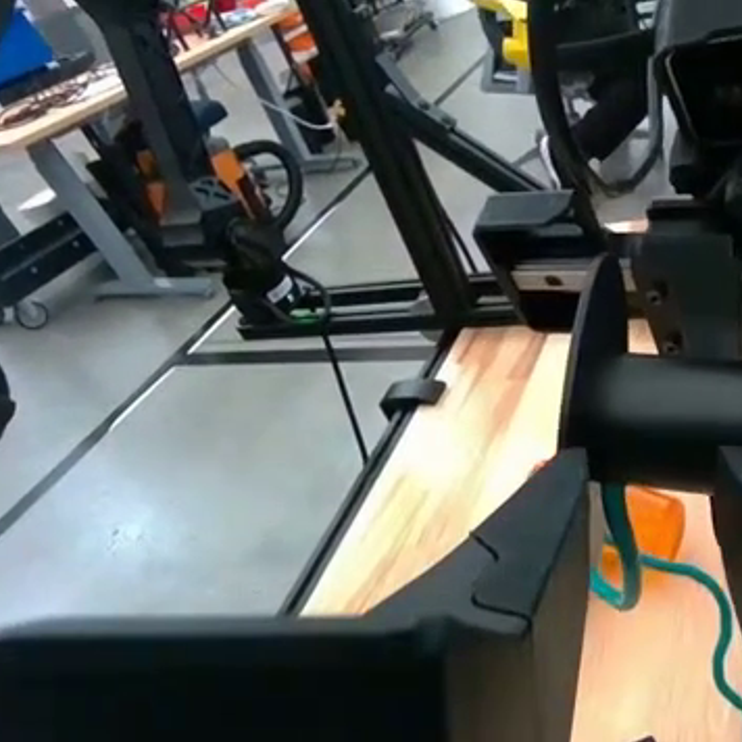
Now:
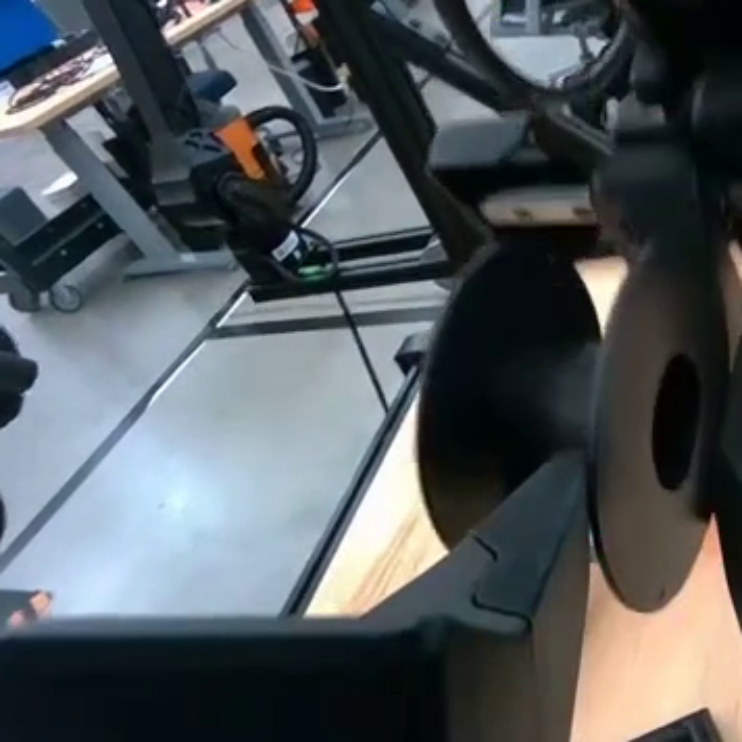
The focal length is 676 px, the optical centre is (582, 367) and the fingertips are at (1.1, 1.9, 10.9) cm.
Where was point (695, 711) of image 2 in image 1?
[640, 739]
